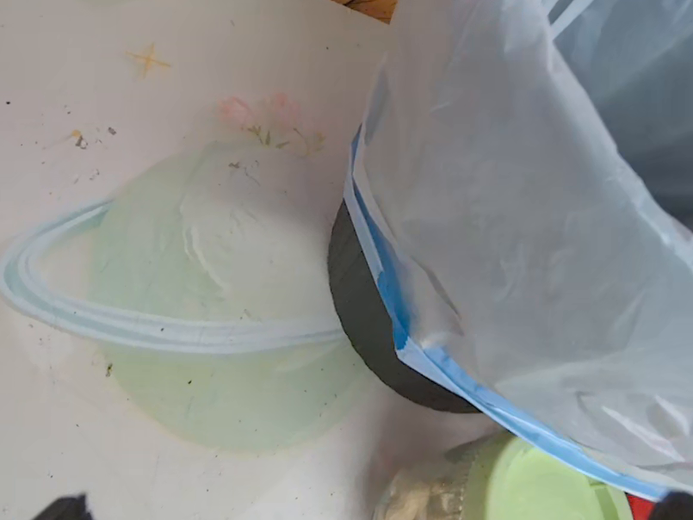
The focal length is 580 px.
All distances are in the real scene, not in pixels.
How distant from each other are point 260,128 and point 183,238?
9.9 centimetres

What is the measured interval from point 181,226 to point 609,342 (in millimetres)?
273

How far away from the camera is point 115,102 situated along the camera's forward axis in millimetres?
383

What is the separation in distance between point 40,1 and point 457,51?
13.39 inches

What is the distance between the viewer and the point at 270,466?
34.0 centimetres

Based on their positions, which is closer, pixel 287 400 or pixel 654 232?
pixel 654 232

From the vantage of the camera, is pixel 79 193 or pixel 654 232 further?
pixel 79 193

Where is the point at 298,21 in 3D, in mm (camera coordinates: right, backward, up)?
(-39, -466, 186)

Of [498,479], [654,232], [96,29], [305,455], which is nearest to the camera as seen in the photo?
[654,232]

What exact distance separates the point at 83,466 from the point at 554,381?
0.24 m

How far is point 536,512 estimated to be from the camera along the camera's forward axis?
24.4 centimetres

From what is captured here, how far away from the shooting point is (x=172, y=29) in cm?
41.8

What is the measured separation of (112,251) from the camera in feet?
1.14

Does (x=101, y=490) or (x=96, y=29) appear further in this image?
(x=96, y=29)

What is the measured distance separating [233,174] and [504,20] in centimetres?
26.9

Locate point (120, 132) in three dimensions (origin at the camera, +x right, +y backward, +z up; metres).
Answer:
(-0.145, -0.377, 0.079)

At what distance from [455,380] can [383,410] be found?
0.17 m

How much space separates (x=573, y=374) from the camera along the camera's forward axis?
0.18m

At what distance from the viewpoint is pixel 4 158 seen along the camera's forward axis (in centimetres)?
34.4

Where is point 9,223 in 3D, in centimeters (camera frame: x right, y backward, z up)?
(-18.6, -33.3, 2.1)

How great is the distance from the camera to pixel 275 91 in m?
0.43

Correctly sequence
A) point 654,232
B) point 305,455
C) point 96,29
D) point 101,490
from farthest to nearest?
point 96,29, point 305,455, point 101,490, point 654,232

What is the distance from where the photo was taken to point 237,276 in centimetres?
37.2
